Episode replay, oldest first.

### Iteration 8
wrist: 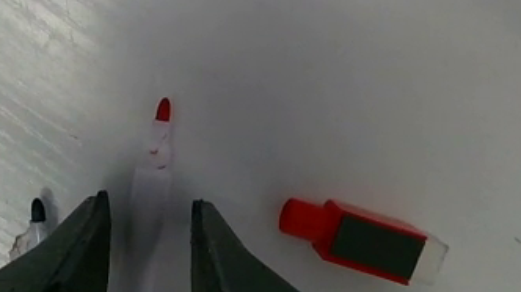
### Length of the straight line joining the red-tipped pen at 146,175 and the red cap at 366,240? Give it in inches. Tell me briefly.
Around 2.2 in.


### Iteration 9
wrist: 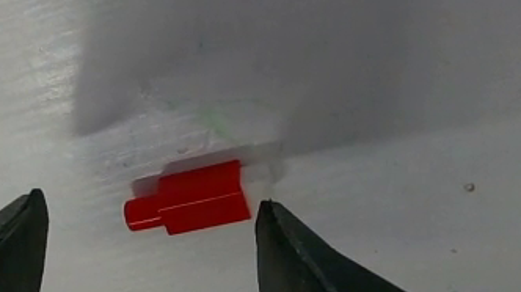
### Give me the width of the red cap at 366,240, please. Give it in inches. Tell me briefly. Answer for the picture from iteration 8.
0.6 in, roughly.

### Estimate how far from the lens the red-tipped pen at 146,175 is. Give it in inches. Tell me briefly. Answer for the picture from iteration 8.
Close to 6.0 in.

